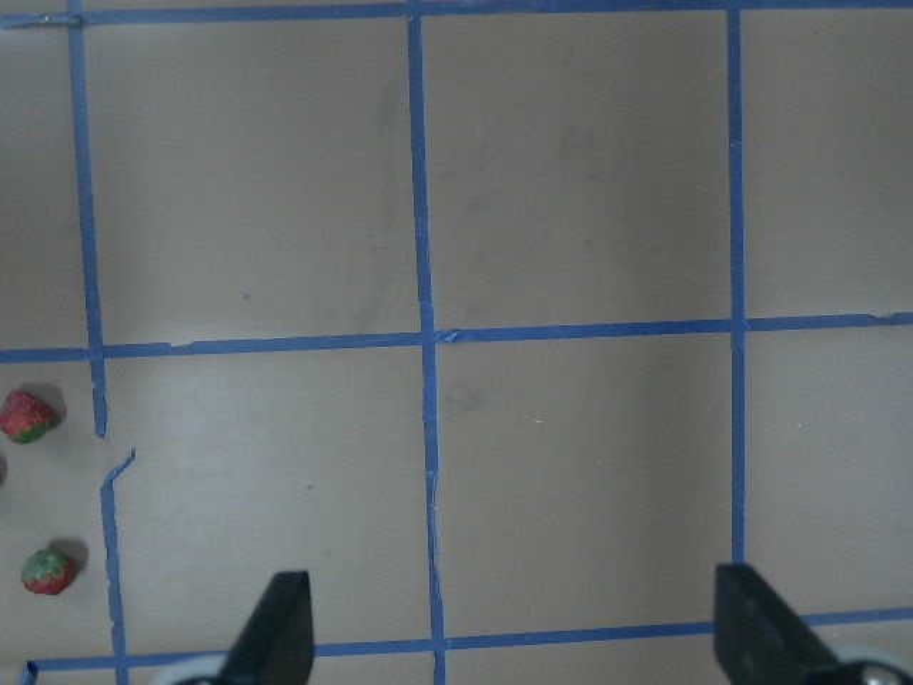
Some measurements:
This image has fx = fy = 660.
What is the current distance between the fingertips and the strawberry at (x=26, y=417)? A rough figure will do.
45 cm
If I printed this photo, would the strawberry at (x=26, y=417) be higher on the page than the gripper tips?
yes
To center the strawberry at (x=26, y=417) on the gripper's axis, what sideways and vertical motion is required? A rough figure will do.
left 33 cm, down 3 cm
